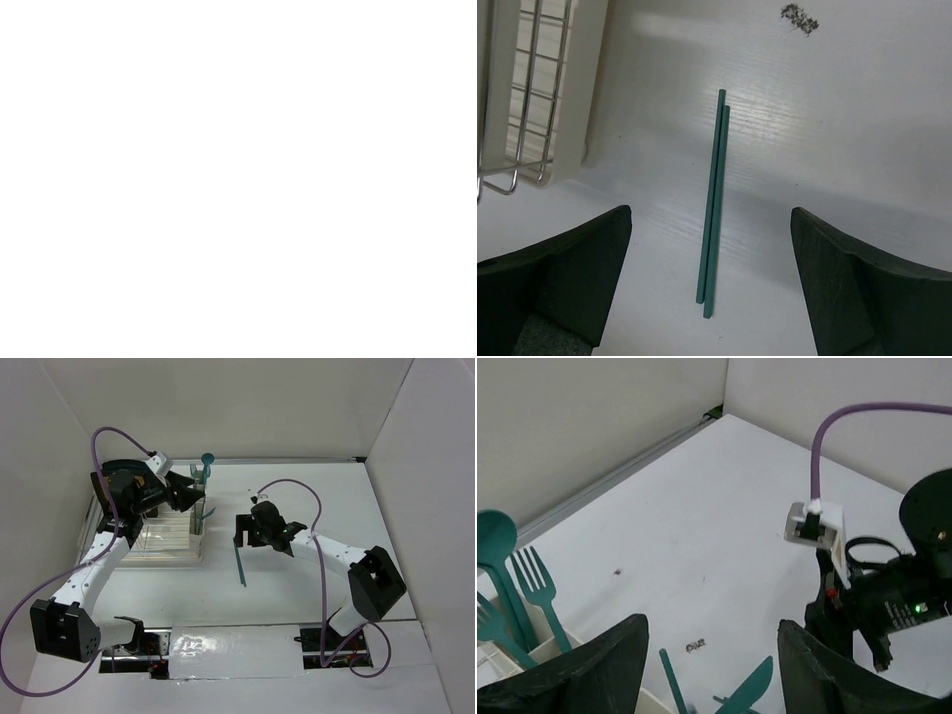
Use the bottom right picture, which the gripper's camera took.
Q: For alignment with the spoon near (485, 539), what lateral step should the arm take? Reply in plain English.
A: For the spoon near (485, 539): 7.2 inches left.
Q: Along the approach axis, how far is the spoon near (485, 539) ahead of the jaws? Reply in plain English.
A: Looks like 4.9 inches.
